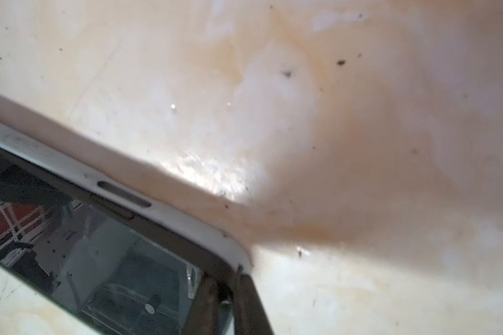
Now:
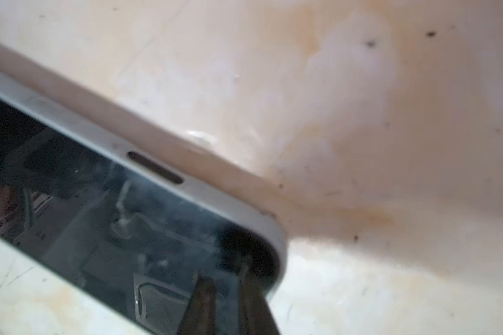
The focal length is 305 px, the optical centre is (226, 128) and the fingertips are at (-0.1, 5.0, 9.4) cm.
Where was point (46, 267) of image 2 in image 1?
[33, 283]
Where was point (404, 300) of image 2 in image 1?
[352, 311]
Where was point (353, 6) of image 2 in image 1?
[267, 39]
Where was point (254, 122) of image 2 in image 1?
[195, 148]
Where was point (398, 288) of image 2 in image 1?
[345, 300]
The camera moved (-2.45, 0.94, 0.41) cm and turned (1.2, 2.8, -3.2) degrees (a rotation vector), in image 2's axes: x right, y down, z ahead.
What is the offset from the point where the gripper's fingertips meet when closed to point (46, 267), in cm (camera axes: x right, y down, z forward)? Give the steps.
Same point in image 1: (33, 283)
Lens distortion: small
Corrected for the turn = (33, 283) rotated by (-1.2, -2.8, 3.2) degrees = (0, 285)
Disparity in x = 0 − 46 = -46 px
Pixels from centre = 0 − 226 = -226 px
Depth = (focal length × move right − pixels from centre × move ahead) / disparity = (305 × (-2.45) − (-226) × 0.41) / (-46) = (-747.25 − (-92.66)) / (-46) = -654.59 / (-46) = 14.2 cm
Right of the camera ≈ -8.4 cm
Down from the camera ≈ 6.1 cm
Offset = (right, down, depth) − fingertips = (-8.4, 6.1, 14.2) − (-0.1, 5.0, 9.4) = (-8.3, 1.1, 4.8) cm
Between the fingers? no
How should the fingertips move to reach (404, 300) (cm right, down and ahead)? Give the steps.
Same point in image 1: (352, 311)
Lens distortion: small
Corrected for the turn = (352, 311) rotated by (-1.2, -2.8, 3.2) degrees = (326, 323)
Disparity in x = 326 − 404 = -78 px
Pixels from centre = 326 − 226 = 100 px
Depth = (focal length × move right − pixels from centre × move ahead) / disparity = (305 × (-2.45) − 100 × 0.41) / (-78) = (-747.25 − 41) / (-78) = -788.25 / (-78) = 10.1 cm
Right of the camera ≈ 5.9 cm
Down from the camera ≈ 5.4 cm
Offset = (right, down, depth) − fingertips = (5.9, 5.4, 10.1) − (-0.1, 5.0, 9.4) = (6.0, 0.4, 0.7) cm
Between the fingers? no
